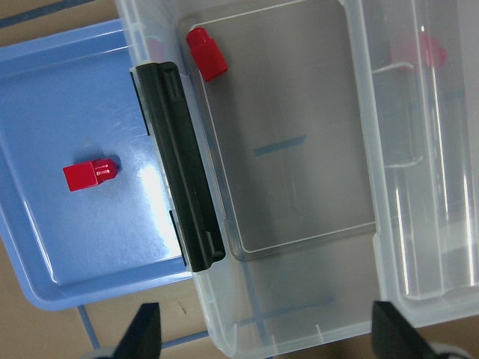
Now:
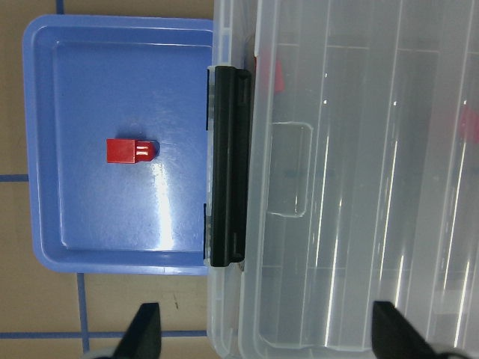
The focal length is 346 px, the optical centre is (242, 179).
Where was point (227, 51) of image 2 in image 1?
[142, 47]
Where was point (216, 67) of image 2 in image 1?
[137, 68]
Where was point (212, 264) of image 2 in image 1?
[193, 270]
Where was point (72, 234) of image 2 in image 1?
[60, 270]
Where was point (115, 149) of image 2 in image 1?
[74, 175]
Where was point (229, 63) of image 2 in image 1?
[148, 60]
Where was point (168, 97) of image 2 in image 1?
[114, 108]
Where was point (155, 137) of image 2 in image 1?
[113, 152]
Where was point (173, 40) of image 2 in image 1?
[101, 48]
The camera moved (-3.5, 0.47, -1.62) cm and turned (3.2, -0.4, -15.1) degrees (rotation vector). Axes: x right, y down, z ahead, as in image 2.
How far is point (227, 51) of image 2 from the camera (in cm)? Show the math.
In image 1: (142, 47)
Lens distortion: small
With the camera's turn undone = (142, 47) rotated by (-3.2, 0.4, 15.1) degrees = (181, 48)
Shift in x = 181 − 227 = -46 px
Pixels from centre = 181 − 242 = -61 px
Depth = (focal length × move right − pixels from centre × move ahead) ÷ shift = (346 × (-3.5) − (-61) × (-1.62)) ÷ (-46) = (-1211 − 98.82) ÷ (-46) = -1309.82 ÷ (-46) = 28.5 cm
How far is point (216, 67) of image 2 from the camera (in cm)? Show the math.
In image 1: (137, 68)
Lens distortion: small
With the camera's turn undone = (137, 68) rotated by (-3.2, 0.4, 15.1) degrees = (171, 66)
Shift in x = 171 − 216 = -45 px
Pixels from centre = 171 − 242 = -71 px
Depth = (focal length × move right − pixels from centre × move ahead) ÷ shift = (346 × (-3.5) − (-71) × (-1.62)) ÷ (-45) = (-1211 − 115.02) ÷ (-45) = -1326.02 ÷ (-45) = 29.5 cm
